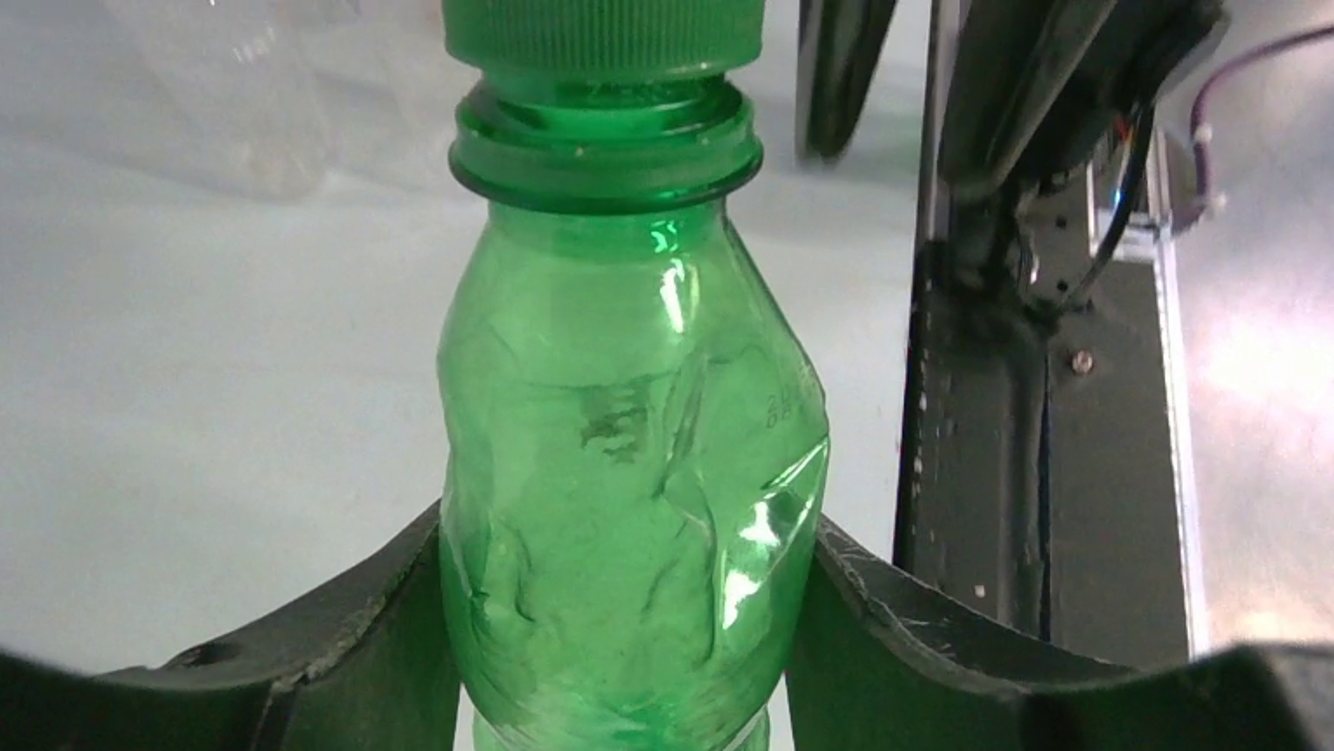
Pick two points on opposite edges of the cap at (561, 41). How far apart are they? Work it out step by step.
Physical size ≈ 2.8 cm
Endpoints: (446, 41), (760, 41)
Size in the image = 760 − 446 = 314 px
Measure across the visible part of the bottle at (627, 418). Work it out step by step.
Physical size ≈ 5.0 cm
Endpoints: (446, 418), (824, 418)
Size in the image = 824 − 446 = 378 px
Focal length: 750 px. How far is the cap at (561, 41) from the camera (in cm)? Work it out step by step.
Distance = focal length × physical size / size in the image = 750 × 2.8 / 314 = 6.7 cm
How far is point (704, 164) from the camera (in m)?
0.070
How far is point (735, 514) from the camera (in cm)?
9.0
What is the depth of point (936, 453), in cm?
34.9
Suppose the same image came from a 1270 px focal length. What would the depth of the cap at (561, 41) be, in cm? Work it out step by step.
Distance = focal length × physical size / size in the image = 1270 × 2.8 / 314 = 11.3 cm
